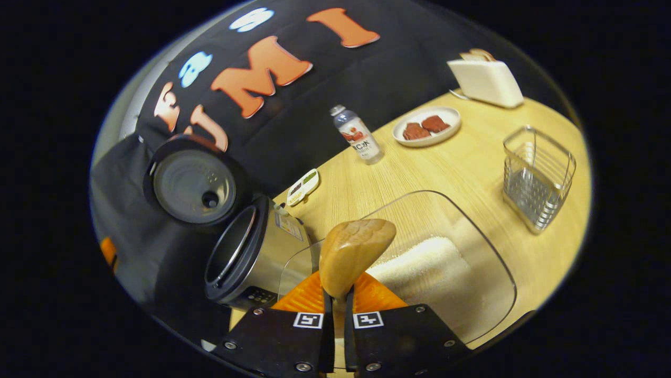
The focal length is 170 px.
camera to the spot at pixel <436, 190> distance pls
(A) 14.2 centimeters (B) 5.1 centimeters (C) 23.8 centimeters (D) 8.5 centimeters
(C)

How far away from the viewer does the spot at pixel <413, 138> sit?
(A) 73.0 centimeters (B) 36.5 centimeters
(B)

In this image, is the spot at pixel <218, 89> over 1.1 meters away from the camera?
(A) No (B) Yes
(A)

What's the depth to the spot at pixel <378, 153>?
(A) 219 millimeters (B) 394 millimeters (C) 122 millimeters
(B)

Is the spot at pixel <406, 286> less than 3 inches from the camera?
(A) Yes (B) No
(B)

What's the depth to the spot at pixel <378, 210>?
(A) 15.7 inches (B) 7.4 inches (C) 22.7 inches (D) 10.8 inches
(D)

